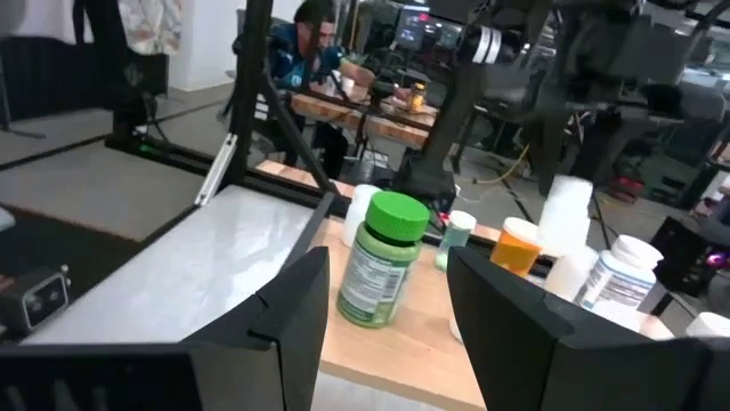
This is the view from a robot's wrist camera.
From the camera, how far is the green bottle at column 382, row 274?
Answer: approximately 25.9 cm
From the camera, how far is point column 145, row 267?
Answer: approximately 48.4 cm
From the camera, how far is point column 53, row 178?
Answer: approximately 219.9 cm
From the camera, how far is point column 43, row 226?
Answer: approximately 181.0 cm
From the camera, how far is point column 27, row 180?
Answer: approximately 211.1 cm
From the camera, how far is point column 494, row 272?
Answer: approximately 8.5 cm
